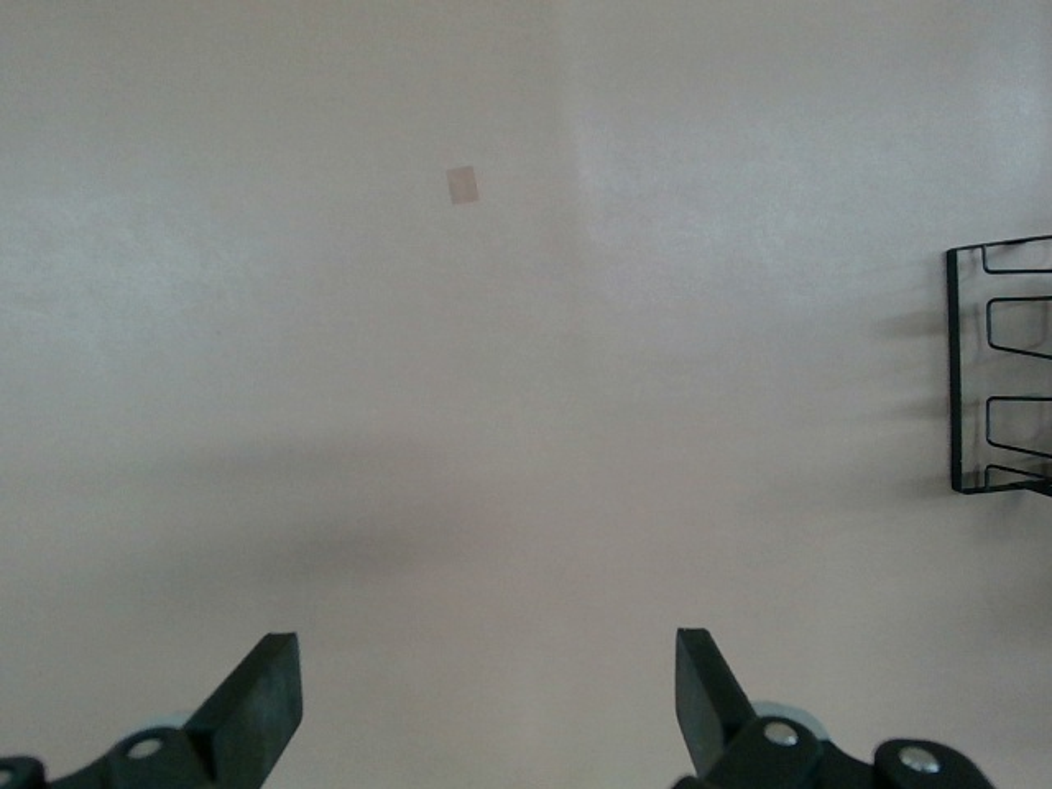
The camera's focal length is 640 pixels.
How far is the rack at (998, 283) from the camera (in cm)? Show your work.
Real size ≈ 22.9 cm
Edges: (998, 242), (998, 490)
Apparent size = 490 - 242 = 248 px
Distance = focal length · real size / apparent size = 640 · 22.9 / 248 = 59.1 cm
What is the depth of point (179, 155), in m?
0.545
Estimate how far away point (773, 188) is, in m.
0.557
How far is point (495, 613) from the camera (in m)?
0.606
